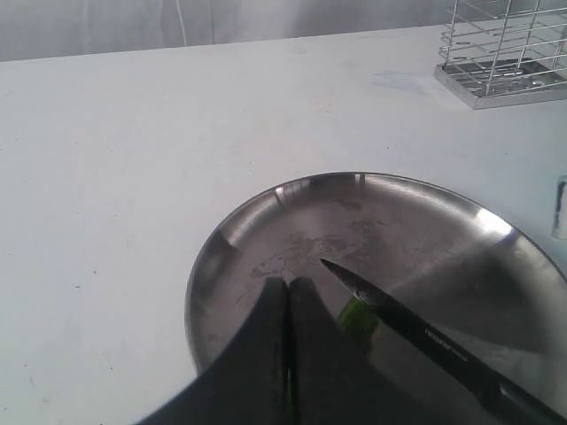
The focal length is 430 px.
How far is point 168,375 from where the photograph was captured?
24.4 centimetres

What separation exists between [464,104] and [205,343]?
0.433m

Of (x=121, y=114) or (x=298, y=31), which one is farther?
(x=298, y=31)

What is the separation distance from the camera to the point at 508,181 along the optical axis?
1.336 ft

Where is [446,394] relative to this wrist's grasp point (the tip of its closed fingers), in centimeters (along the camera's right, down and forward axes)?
(8.6, 7.7, 11.7)

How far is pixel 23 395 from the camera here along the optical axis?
0.760ft

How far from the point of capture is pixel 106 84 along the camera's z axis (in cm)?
57.1

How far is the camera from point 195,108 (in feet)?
1.702

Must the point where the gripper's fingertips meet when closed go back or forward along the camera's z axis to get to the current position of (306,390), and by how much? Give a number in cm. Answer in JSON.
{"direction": "back", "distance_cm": 5.2}

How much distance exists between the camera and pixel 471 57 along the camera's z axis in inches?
24.88

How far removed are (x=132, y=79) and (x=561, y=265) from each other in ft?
1.728

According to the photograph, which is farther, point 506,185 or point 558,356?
point 506,185

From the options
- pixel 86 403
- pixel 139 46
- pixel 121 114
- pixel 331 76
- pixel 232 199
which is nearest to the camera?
pixel 86 403

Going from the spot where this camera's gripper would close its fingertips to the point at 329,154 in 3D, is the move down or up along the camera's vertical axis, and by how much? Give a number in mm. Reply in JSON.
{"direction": "up", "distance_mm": 71}

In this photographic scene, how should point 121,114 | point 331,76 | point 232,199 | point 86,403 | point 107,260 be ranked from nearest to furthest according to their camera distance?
point 86,403
point 107,260
point 232,199
point 121,114
point 331,76

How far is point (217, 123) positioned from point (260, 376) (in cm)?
43.6

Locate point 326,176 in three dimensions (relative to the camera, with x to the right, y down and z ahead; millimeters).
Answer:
(39, -14, 385)

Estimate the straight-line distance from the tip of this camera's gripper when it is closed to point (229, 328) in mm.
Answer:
163

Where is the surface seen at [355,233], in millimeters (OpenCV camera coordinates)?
(58, 32, 341)

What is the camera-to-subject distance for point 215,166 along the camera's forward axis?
0.417 meters

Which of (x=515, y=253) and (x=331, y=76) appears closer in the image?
(x=515, y=253)

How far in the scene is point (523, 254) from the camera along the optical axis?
31.6cm

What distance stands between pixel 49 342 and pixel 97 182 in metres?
0.167

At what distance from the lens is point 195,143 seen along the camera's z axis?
0.452 meters

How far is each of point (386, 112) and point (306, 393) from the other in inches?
18.94

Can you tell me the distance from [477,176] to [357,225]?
14.5 centimetres

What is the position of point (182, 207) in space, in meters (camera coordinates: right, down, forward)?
(-0.084, 0.012, 0.366)
